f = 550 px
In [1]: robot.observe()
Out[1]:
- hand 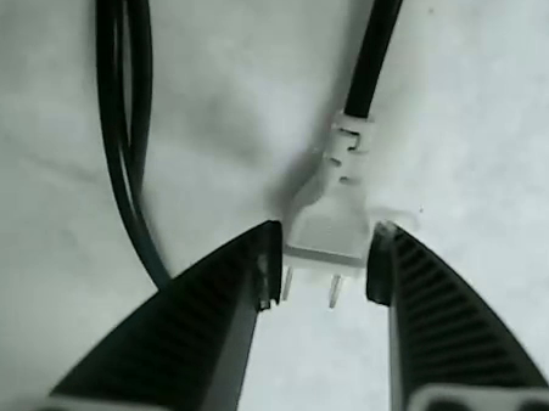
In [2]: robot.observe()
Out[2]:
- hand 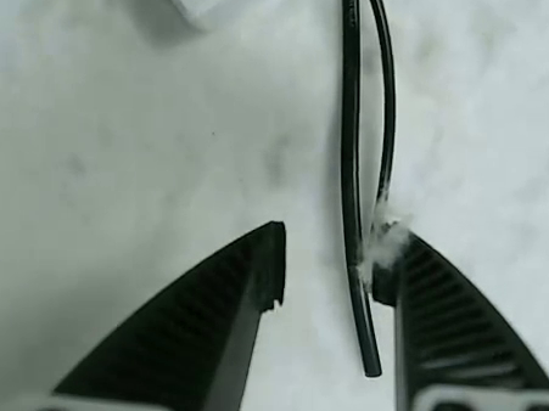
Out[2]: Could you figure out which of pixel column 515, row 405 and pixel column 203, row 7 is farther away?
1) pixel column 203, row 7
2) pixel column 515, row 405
1

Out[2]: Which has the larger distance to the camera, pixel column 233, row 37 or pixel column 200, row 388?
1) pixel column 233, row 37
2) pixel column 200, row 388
1

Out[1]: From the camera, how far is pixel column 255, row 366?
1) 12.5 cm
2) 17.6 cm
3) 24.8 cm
2

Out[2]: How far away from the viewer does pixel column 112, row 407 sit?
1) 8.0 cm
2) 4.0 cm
1

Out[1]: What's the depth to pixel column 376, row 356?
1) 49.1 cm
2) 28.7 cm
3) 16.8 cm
3

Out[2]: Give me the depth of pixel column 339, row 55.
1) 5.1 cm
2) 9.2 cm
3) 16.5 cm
3

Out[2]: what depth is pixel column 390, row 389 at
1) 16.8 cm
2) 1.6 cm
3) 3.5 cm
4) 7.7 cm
1

